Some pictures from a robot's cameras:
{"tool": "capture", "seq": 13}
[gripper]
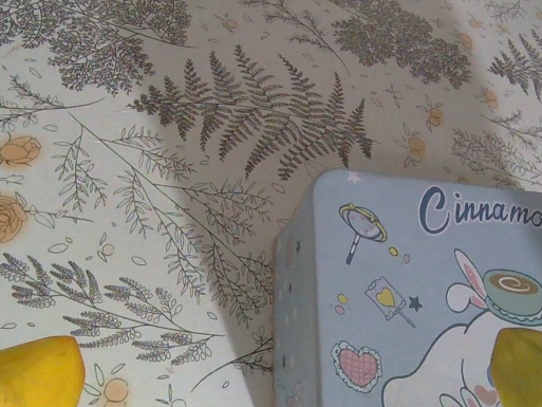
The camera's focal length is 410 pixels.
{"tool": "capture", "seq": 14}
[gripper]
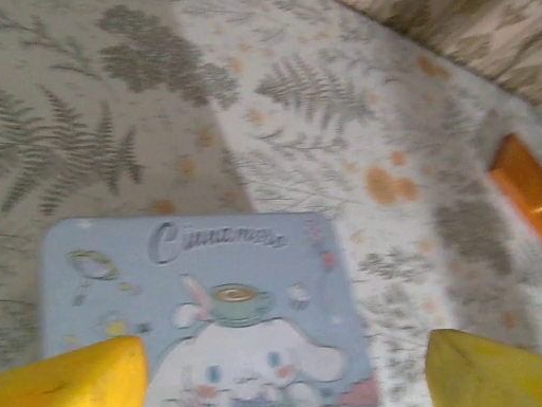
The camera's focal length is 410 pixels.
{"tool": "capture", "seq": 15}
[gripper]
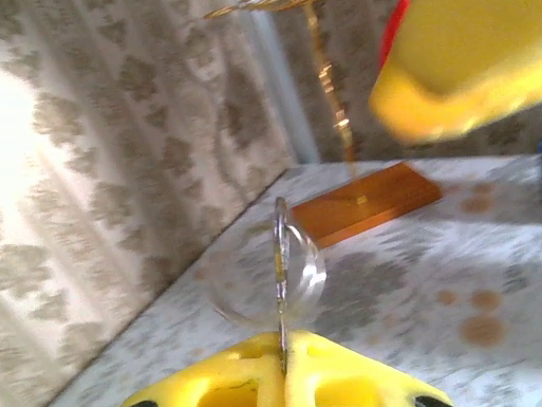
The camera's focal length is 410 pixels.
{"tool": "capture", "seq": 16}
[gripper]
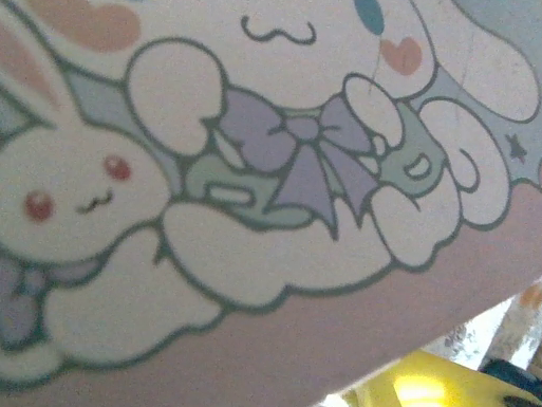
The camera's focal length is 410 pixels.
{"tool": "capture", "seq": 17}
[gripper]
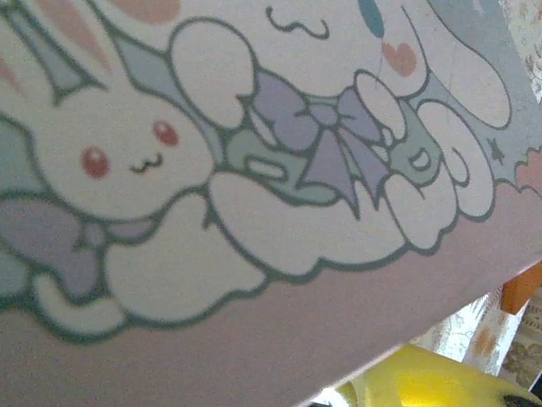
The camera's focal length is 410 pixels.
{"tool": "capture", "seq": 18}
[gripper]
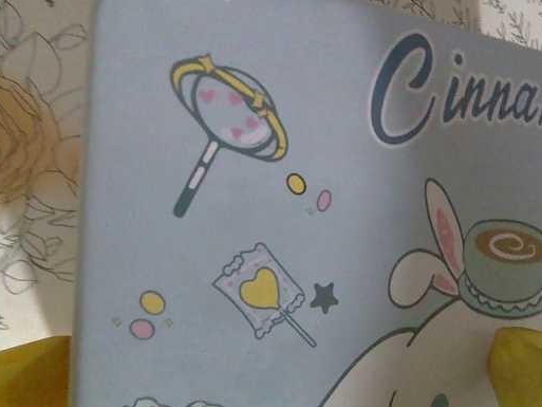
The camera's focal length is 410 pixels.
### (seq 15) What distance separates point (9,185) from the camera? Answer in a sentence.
I'd say 50.0cm.

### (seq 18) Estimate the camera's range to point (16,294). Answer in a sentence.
I'd estimate 12.2cm.

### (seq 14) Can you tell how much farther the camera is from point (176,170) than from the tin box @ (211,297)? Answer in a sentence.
Point (176,170) is farther by 10.6cm.

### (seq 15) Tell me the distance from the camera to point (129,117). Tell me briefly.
61.8cm, roughly.

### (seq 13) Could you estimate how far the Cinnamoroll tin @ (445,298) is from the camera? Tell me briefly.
16.3cm, roughly.

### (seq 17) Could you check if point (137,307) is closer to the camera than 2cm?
no

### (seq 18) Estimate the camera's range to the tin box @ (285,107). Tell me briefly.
7.1cm or so.

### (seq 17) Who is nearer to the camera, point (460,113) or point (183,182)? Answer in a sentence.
Point (183,182) is nearer the lens.

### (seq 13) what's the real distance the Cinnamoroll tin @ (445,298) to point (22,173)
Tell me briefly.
About 21.5cm, straight-line.

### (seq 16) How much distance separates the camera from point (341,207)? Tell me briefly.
Depth: 6.1cm.

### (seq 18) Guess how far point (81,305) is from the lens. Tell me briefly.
Estimated at 6.6cm.

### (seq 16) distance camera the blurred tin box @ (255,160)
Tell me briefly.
About 5.6cm.

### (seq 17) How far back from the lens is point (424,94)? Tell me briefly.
Close to 7.3cm.

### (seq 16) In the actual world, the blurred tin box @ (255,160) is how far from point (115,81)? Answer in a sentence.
That's roughly 2.0cm.

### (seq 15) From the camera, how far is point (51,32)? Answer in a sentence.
The depth is 53.1cm.

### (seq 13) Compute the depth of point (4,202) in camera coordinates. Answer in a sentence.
It's 21.1cm away.

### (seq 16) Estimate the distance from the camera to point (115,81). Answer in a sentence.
The camera is 4.9cm from point (115,81).

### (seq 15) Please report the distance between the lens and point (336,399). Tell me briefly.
Around 7.3cm.

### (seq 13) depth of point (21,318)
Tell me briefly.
Around 19.2cm.

